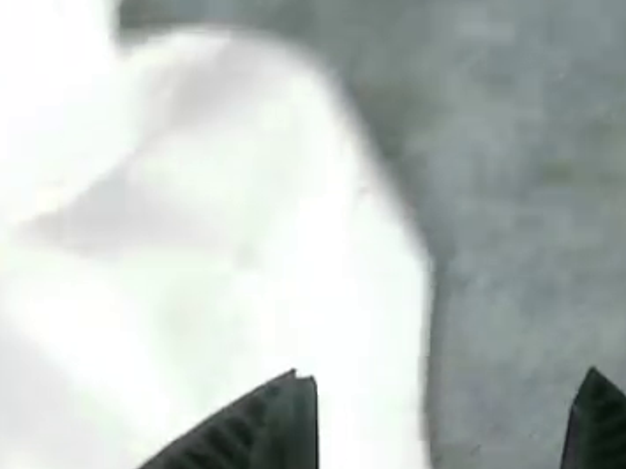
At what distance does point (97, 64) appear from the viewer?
0.17m

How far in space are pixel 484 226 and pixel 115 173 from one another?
80mm

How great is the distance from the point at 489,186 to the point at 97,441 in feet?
0.38

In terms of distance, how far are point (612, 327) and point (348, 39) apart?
0.09 meters

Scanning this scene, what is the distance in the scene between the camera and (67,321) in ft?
0.63

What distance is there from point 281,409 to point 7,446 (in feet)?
0.39

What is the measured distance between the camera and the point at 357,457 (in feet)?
0.65

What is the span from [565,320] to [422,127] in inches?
2.17

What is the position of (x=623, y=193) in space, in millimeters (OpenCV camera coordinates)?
(64, -9, 163)

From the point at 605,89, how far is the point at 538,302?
0.05 m

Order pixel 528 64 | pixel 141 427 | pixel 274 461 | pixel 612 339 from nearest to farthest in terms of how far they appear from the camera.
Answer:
pixel 274 461
pixel 528 64
pixel 612 339
pixel 141 427

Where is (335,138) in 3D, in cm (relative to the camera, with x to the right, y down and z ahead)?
(0.5, -2.0, 16.6)

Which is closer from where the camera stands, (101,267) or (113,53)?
(113,53)

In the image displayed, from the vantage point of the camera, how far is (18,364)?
197 millimetres

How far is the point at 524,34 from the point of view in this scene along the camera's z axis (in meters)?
0.15

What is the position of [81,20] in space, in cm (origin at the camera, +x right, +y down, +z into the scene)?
(-4.5, -4.1, 16.2)

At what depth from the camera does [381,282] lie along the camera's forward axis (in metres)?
0.18

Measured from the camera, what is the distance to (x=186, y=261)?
0.18 metres

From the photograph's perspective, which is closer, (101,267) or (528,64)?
(528,64)

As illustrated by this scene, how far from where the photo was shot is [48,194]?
17.9cm

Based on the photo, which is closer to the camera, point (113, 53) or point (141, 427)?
point (113, 53)

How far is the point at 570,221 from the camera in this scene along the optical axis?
6.59 inches

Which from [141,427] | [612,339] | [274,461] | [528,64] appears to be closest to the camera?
[274,461]
